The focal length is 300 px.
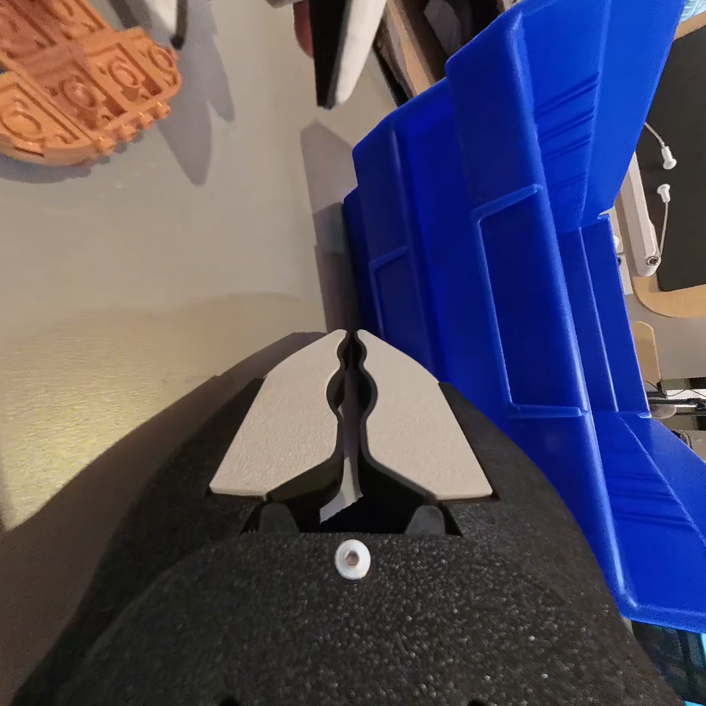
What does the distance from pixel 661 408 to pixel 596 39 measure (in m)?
3.791

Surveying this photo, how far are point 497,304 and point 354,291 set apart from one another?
0.295 feet

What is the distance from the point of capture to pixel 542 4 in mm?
100

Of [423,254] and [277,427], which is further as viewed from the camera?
[423,254]

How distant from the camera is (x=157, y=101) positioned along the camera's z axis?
86 mm

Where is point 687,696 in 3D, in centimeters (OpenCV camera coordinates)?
(210.1, 215.9, 186.1)

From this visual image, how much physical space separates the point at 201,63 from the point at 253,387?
5.59 inches

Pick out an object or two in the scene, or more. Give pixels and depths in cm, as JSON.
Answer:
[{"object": "larger orange-brown studded plate", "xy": [76, 95], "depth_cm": 7.4}, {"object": "bin wall", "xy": [496, 267], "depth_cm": 11.0}]

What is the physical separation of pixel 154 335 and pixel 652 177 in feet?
1.806

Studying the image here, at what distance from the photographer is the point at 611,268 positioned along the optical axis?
1.009 ft

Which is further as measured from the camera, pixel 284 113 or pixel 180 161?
pixel 284 113

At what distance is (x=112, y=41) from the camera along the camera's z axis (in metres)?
0.080

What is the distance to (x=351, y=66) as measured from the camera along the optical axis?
73 millimetres

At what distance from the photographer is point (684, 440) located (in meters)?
3.130

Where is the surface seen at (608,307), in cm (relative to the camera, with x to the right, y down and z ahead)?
(26.7, -4.8, 31.0)

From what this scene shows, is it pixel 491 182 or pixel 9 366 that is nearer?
pixel 9 366

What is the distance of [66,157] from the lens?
7.3 cm

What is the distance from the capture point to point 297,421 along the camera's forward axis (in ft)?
0.265
